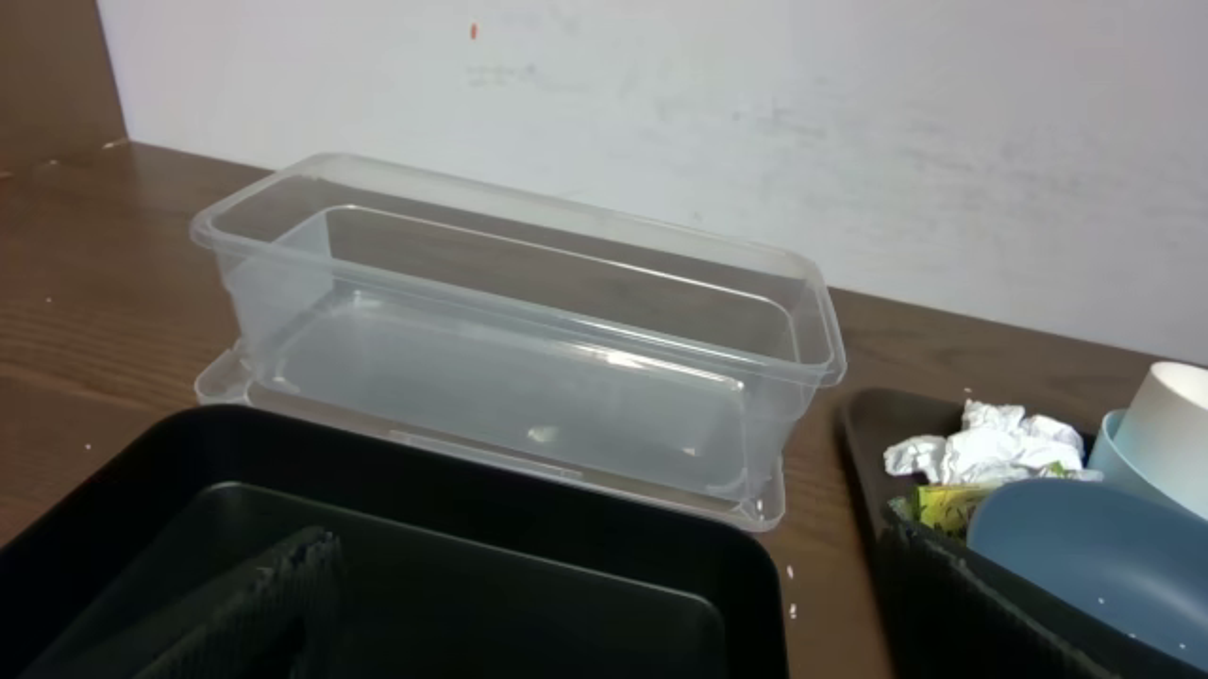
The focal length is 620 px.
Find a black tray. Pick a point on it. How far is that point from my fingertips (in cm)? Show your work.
Where the fingertips would meet: pixel (602, 557), depth ≈ 9.5 cm
Black tray: pixel (472, 547), depth ≈ 28.3 cm
Forward = object depth − fingertip depth = 28.3 − 9.5 = 18.8 cm
Right of the fingertips ≈ -6.2 cm
Down from the fingertips ≈ 6.2 cm
Straight-line distance = √(forward² + right² + down²) = √(18.8² + (-6.2)² + 6.2²) = 20.7 cm
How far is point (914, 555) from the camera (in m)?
0.083
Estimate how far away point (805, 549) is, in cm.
32.0
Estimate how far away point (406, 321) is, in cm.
30.4
